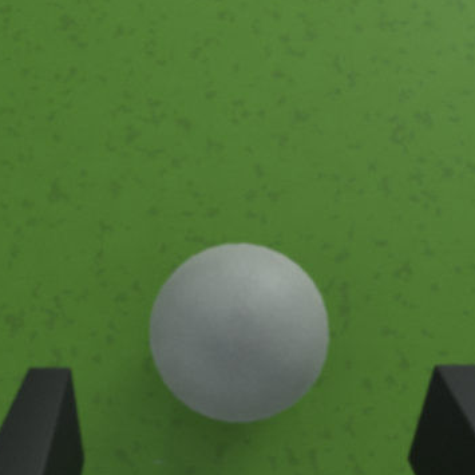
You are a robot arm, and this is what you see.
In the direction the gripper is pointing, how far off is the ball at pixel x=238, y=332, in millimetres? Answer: 24 mm
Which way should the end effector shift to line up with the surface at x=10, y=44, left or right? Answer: Left
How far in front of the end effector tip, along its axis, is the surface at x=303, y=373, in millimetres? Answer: 25 mm
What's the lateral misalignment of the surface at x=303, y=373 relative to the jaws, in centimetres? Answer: Right 1.5 cm
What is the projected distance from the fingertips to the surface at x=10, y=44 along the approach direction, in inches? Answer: 5.1 in
